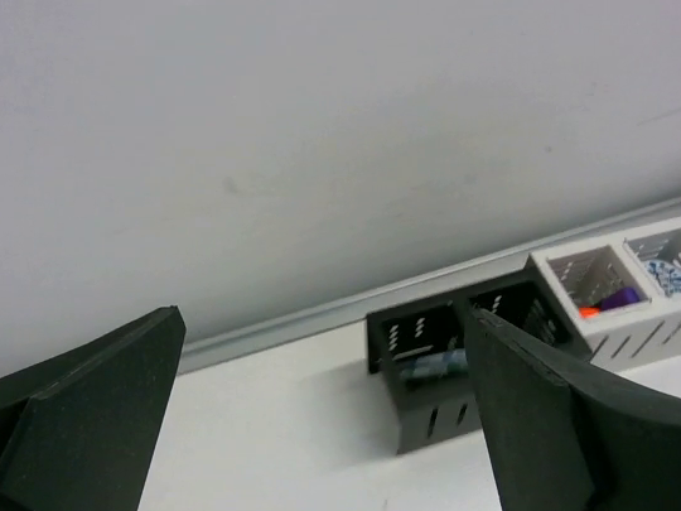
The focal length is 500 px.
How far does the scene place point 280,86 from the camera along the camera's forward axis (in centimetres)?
46.1

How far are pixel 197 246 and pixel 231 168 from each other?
0.11 meters

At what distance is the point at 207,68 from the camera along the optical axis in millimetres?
428

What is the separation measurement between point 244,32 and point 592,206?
1.888ft

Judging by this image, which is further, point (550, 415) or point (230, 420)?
point (230, 420)

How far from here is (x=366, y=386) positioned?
0.59 meters

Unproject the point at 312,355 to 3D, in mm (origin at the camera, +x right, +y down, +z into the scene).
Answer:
(-36, 125, 620)

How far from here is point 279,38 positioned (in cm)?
42.8

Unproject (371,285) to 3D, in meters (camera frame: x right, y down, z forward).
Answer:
(0.045, 0.044, 0.719)

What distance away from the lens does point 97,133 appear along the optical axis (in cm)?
44.0

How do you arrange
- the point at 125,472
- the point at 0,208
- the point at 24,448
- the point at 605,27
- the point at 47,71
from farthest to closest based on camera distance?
the point at 605,27 → the point at 0,208 → the point at 47,71 → the point at 125,472 → the point at 24,448

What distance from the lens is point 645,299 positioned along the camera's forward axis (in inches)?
19.30

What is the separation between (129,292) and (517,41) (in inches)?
20.23

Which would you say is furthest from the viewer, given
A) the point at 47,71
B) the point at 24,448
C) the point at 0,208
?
the point at 0,208

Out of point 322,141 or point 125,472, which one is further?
point 322,141

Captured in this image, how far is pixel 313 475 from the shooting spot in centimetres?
52.6

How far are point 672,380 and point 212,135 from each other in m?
0.58

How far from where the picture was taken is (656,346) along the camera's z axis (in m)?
0.54

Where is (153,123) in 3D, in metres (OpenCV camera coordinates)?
(-0.170, -0.120, 0.449)

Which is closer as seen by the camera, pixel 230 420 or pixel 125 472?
pixel 125 472

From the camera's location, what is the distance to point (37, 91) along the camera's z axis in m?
0.40

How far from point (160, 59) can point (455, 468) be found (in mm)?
487
